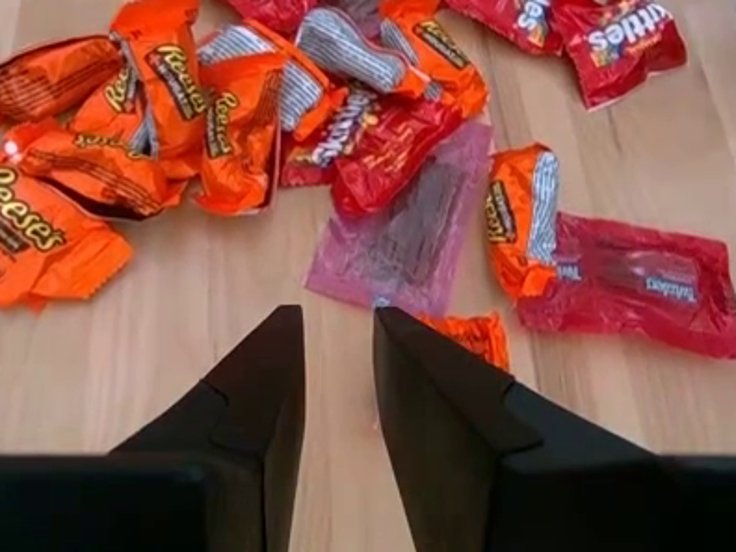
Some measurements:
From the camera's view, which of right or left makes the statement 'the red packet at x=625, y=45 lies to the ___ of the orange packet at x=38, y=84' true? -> Right.
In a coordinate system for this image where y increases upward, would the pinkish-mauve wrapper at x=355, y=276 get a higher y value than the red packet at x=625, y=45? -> No.
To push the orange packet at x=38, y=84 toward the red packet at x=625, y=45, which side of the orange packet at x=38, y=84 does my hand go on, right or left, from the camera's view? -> Left.
